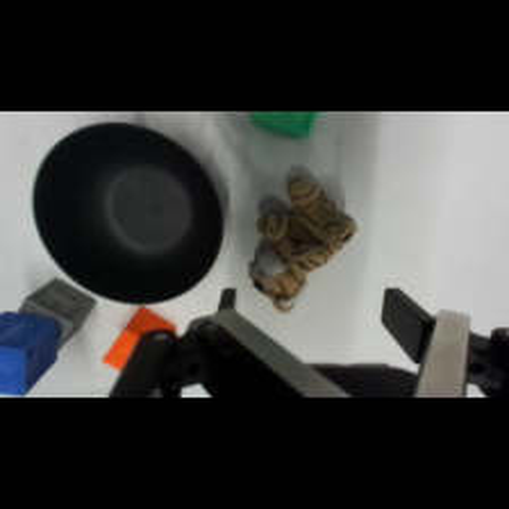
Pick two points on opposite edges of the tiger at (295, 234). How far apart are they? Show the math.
Real span ≈ 11.9 cm
Edges: (253, 283), (328, 198)
Apparent span = √((328 − 253)² + (283 − 198)²) = 113 px
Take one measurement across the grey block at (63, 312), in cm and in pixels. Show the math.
Real span ≈ 6.2 cm
Edges: (40, 290), (78, 325)
Apparent span = √((78 − 40)² + (325 − 290)²) = 52 px
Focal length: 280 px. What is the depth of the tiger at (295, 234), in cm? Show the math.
Depth = focal length × real span / apparent span = 280 × 11.9 / 113 = 29.5 cm
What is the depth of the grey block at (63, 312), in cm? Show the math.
Depth = focal length × real span / apparent span = 280 × 6.2 / 52 = 33.4 cm
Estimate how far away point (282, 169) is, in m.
0.30
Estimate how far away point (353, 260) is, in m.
0.34
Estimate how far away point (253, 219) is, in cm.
31.7
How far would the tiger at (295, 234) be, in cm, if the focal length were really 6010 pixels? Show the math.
Depth = focal length × real span / apparent span = 6010 × 11.9 / 113 = 632.9 cm
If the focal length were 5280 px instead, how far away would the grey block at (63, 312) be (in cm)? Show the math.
Depth = focal length × real span / apparent span = 5280 × 6.2 / 52 = 629.5 cm
